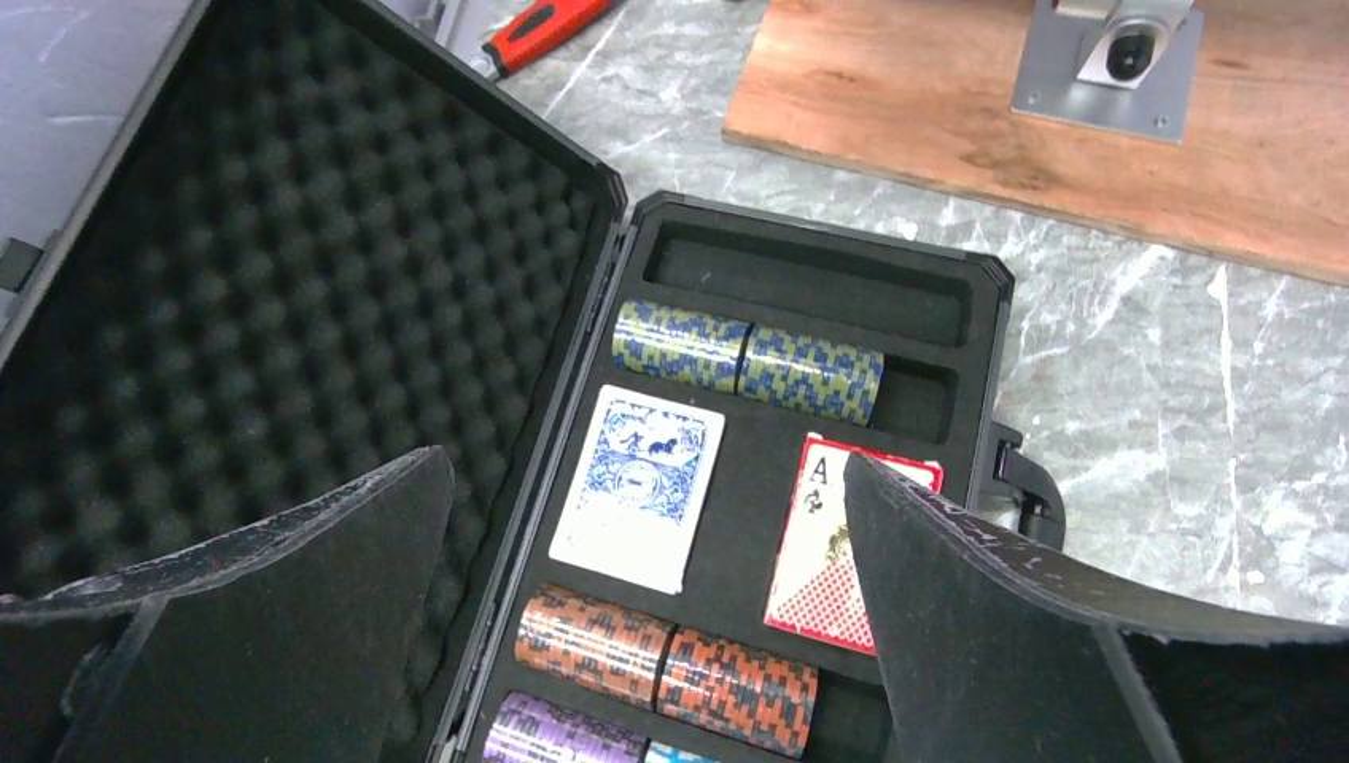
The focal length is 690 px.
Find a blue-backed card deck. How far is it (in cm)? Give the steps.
Pixel: (637, 485)
Edge pixels: (614, 576), (660, 400)
Span in pixels = √((660 - 614)² + (576 - 400)²) = 182 px
Real span ≈ 8.9 cm
Distance from the camera = focal length · real span / span in pixels = 690 · 8.9 / 182 = 33.7 cm
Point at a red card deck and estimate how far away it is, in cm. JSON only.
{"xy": [829, 549], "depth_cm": 31.7}
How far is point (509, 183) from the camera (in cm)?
37.1
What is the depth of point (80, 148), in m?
0.307
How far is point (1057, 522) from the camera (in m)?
0.350
